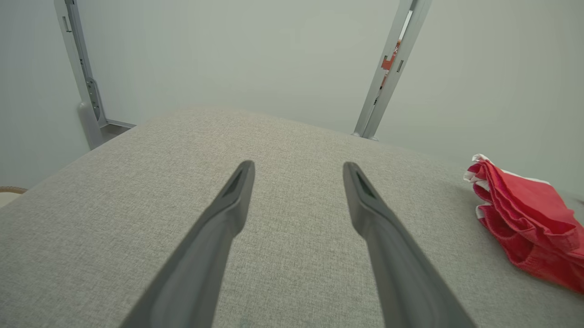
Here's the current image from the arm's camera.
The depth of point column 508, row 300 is 7.8 in.
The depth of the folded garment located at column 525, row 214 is 8.8 in.
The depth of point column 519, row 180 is 10.7 in.
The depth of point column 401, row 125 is 29.5 in.
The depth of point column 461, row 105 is 27.0 in.
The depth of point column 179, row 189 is 9.7 in.
